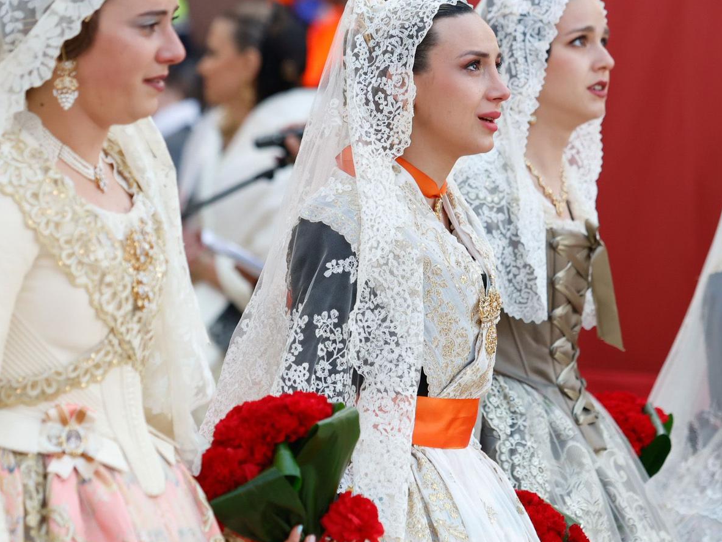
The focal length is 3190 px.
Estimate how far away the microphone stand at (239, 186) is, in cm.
1039.1
